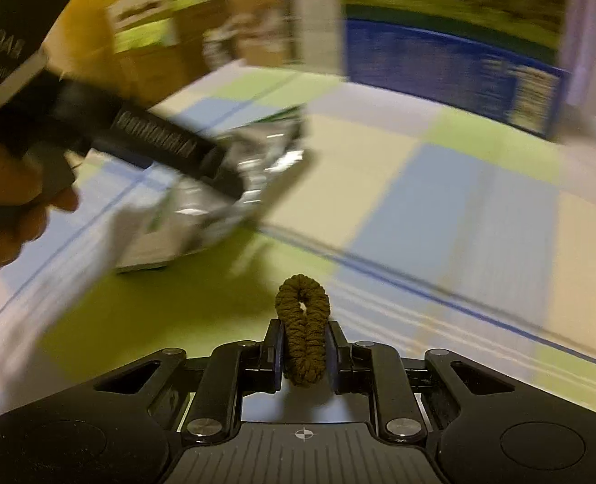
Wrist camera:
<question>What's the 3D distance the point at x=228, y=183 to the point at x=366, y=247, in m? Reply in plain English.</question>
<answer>The point at x=228, y=183 and the point at x=366, y=247 are 0.101 m apart.</answer>
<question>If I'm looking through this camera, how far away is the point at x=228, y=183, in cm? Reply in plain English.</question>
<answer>Measured from the camera, the point at x=228, y=183 is 17.7 cm away.</answer>
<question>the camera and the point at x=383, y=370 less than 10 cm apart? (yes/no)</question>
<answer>Yes.</answer>
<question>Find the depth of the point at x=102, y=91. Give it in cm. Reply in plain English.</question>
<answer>The range from the camera to the point at x=102, y=91 is 11.8 cm.</answer>
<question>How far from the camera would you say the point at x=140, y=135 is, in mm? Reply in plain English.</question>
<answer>The estimated depth of the point at x=140, y=135 from the camera is 133 mm.</answer>
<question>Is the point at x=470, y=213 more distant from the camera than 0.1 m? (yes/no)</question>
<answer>Yes.</answer>
